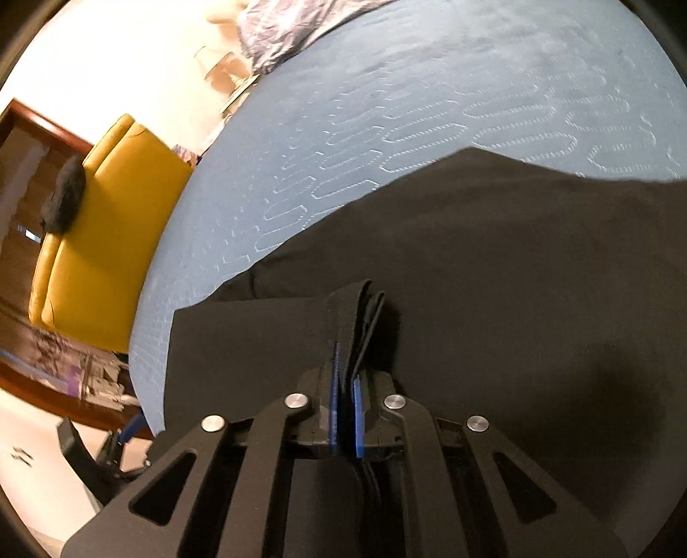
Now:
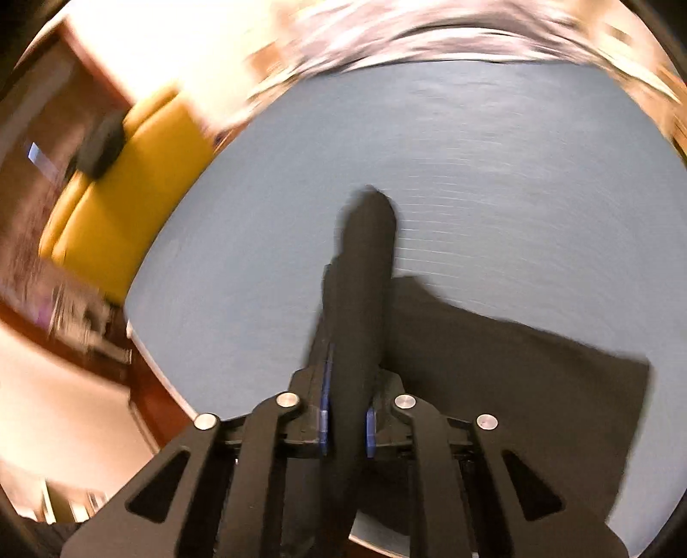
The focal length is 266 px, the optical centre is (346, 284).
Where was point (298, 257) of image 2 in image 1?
[269, 206]
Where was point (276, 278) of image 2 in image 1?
[243, 249]
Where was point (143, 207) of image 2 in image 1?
[125, 246]
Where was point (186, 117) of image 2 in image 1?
[152, 141]
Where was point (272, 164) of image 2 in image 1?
[239, 143]
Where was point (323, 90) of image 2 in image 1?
[284, 70]
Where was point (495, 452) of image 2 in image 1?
on the gripper
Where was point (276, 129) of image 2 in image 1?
[243, 119]
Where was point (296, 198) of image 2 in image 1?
[264, 150]
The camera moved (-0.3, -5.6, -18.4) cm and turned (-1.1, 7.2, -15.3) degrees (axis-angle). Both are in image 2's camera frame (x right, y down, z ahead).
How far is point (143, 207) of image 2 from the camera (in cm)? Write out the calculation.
Match in image 1: (125, 246)
Lens distortion: too large to triangulate
Depth ≈ 74.2 cm
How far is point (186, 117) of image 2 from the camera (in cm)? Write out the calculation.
Match in image 1: (152, 141)
Lens distortion: too large to triangulate
Depth ≈ 76.5 cm
